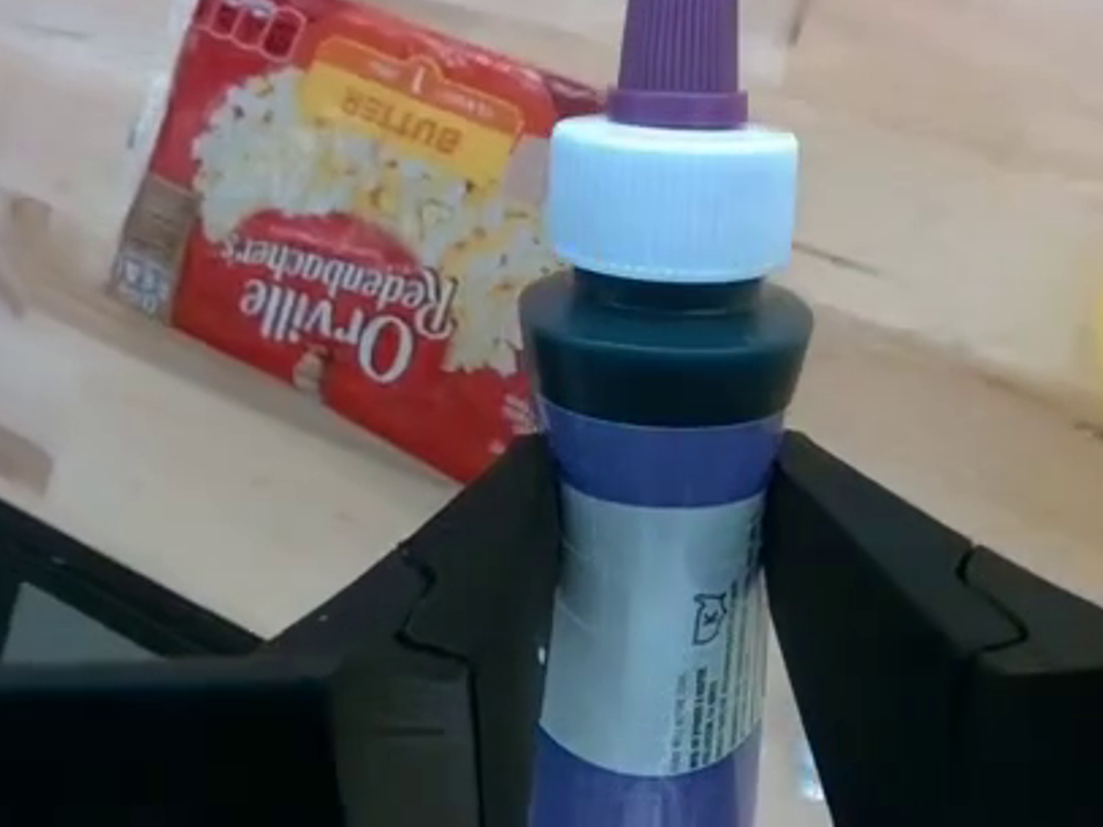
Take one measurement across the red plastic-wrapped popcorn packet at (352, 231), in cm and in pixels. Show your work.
Actual size ≈ 9.7 cm
Opposite edges: (292, 380), (433, 31)
Apparent size = √((433 - 292)² + (380 - 31)²) = 376 px
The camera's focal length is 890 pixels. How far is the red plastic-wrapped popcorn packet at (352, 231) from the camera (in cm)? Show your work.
Distance = focal length × actual size / apparent size = 890 × 9.7 / 376 = 23.0 cm
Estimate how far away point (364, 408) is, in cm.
22.6
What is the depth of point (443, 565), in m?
0.072
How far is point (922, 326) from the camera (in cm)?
20.1
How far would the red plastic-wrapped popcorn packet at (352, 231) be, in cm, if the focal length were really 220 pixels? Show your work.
Distance = focal length × actual size / apparent size = 220 × 9.7 / 376 = 5.7 cm
